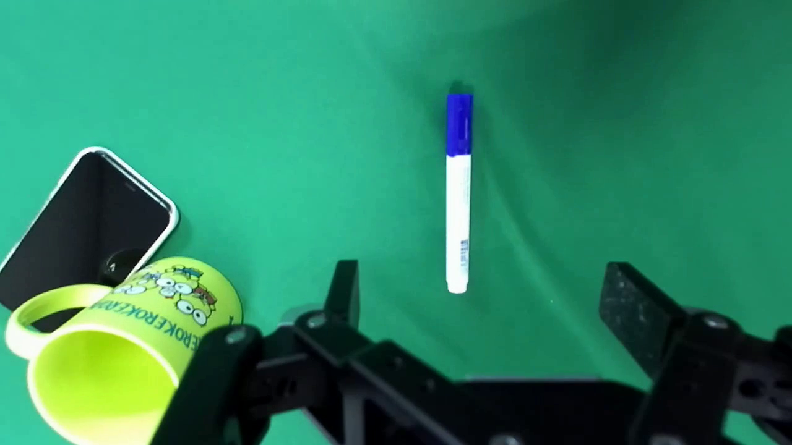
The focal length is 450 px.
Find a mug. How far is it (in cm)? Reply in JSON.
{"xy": [108, 363], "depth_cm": 29.6}
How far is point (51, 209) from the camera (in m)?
0.32
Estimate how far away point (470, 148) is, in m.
0.29
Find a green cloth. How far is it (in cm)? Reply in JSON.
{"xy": [265, 102], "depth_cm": 29.2}
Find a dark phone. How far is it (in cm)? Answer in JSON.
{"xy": [103, 218], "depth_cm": 31.6}
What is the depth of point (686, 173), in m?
0.30
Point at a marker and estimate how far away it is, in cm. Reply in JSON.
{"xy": [460, 101], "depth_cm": 27.7}
